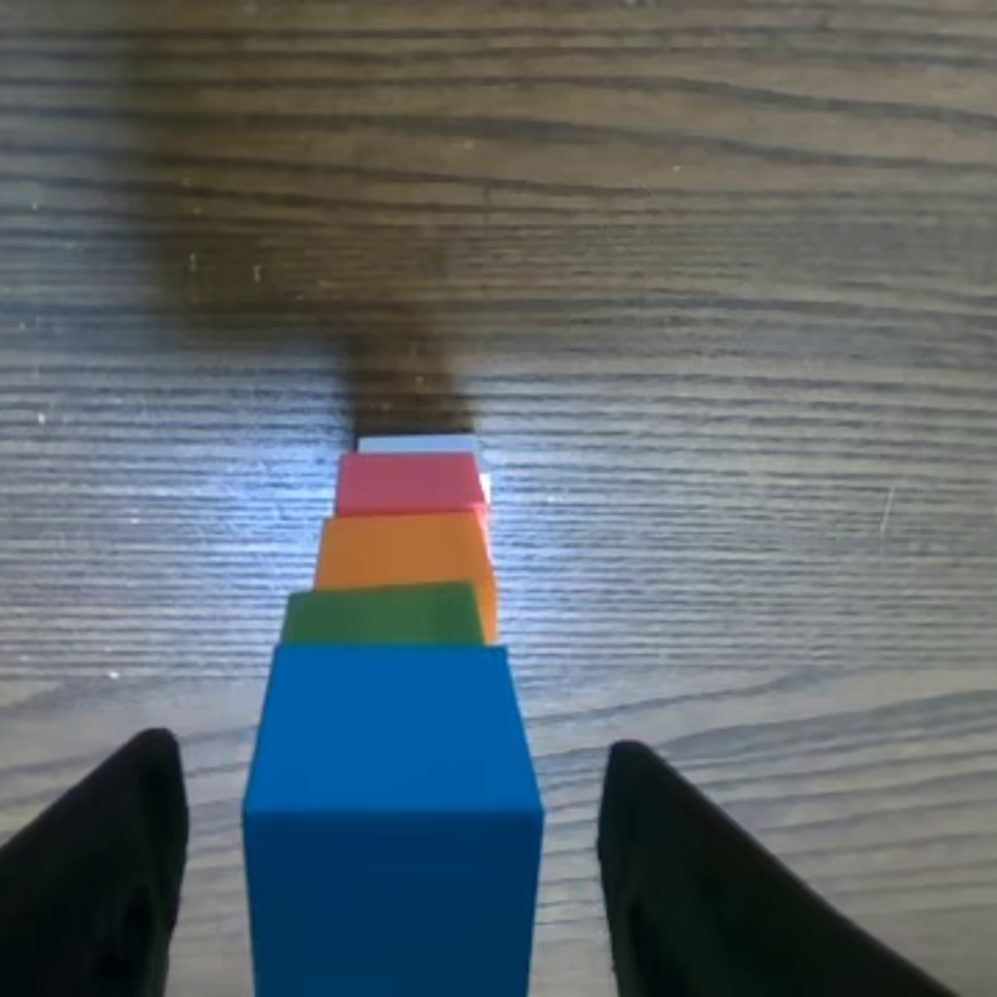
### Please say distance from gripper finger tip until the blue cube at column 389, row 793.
2.2 centimeters from the fingertips.

